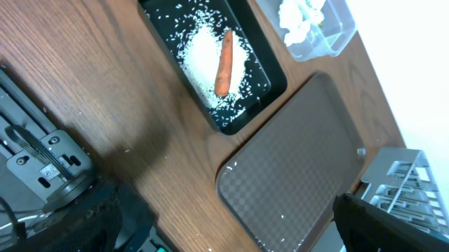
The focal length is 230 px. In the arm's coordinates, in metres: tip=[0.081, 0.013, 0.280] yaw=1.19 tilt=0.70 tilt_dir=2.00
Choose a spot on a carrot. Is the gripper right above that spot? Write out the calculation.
Carrot: at (224, 63)
Going straight down, the gripper lands at: (130, 152)
Error right in the image ≈ 0.149 m
Error up in the image ≈ 0.155 m
Image right, in the arm's axes = (cos(yaw), sin(yaw)) = (cos(1.19), sin(1.19)) = (0.372, 0.928)
Image up, in the arm's axes = (-sin(yaw), cos(yaw)) = (-0.928, 0.372)
Move = error right × image right + error up × image up = 0.149 × (0.372, 0.928) + 0.155 × (-0.928, 0.372) = (-0.088, 0.196) m
New position = tip + move = (0.081, 0.013) + (-0.088, 0.196) = (-0.007, 0.209) m
Length of the move = √((-0.088)² + 0.196²) = 0.215 m
Lined up (within 0.02 m)? 0.215 ≥ 0.02, so no
